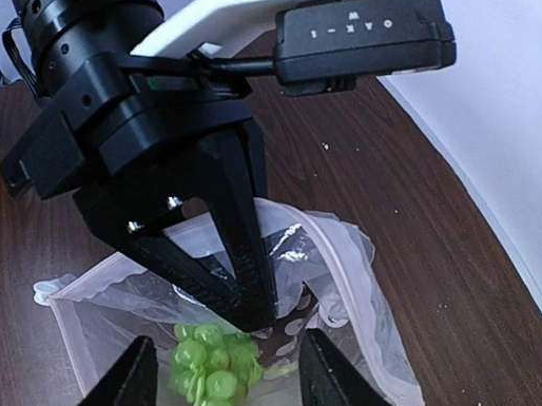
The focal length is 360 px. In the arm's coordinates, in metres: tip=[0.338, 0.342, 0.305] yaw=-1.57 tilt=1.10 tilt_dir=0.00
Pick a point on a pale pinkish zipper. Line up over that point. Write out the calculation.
Pale pinkish zipper: at (340, 272)
Where the gripper would land: (225, 388)
Offset right in the picture ~ 0.036 m
Offset up in the picture ~ 0.022 m
Picture right, in the arm's axes = (cos(yaw), sin(yaw)) = (cos(-1.57), sin(-1.57)) = (0.001, -1.000)
Picture up, in the arm's axes = (-sin(yaw), cos(yaw)) = (1.000, 0.001)
Move = offset right * picture right + offset up * picture up = 0.036 * (0.001, -1.000) + 0.022 * (1.000, 0.001) = (0.022, -0.036) m
New position = tip + move = (0.338, 0.342) + (0.022, -0.036) = (0.360, 0.306) m
Distance to move = sqrt(0.022**2 + (-0.036)**2) = 0.042 m
Lined up to begin with (within 0.02 m)? 0.042 >= 0.02, so no
